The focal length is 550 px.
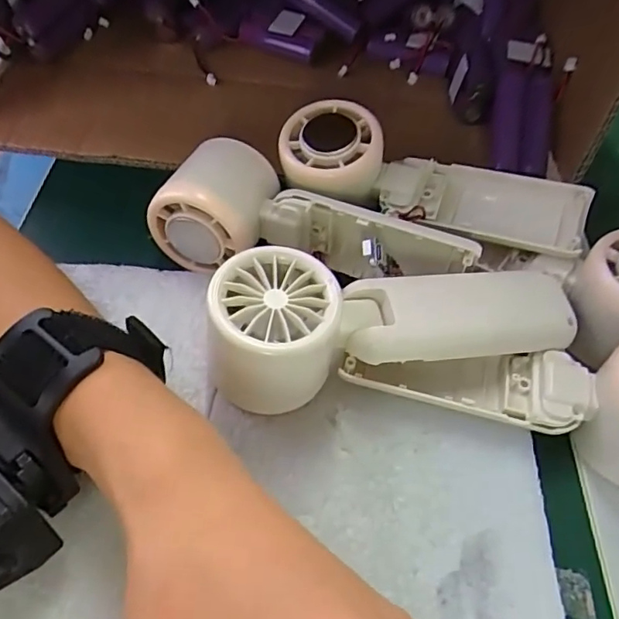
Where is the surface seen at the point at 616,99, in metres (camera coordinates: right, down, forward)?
(0.163, -0.112, 0.292)

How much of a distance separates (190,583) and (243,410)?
0.107 m

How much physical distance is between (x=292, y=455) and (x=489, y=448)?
0.087 meters

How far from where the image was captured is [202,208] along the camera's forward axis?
0.879 feet

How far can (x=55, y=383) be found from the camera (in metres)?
0.182

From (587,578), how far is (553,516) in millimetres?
26

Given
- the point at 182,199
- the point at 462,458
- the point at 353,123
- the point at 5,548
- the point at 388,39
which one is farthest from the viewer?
the point at 388,39

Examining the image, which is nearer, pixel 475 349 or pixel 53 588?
pixel 53 588

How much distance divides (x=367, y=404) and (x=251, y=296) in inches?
3.05

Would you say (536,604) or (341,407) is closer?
(536,604)

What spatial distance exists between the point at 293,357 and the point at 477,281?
104 millimetres

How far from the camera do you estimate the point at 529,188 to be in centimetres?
29.9

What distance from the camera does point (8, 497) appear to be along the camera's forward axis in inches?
6.96

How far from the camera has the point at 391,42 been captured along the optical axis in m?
0.427

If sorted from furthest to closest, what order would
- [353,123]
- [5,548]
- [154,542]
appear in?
[353,123] > [5,548] > [154,542]

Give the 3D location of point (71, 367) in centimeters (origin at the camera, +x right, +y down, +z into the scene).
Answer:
(-7.9, 2.0, 18.4)

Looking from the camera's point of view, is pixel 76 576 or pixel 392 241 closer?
pixel 76 576

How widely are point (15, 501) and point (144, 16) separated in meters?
0.380

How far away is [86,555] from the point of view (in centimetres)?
20.8

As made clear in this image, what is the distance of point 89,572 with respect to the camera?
20.6 cm

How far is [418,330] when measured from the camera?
239 millimetres

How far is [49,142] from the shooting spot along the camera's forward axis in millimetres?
354

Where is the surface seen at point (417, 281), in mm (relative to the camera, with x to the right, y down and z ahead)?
(50, -13, 257)
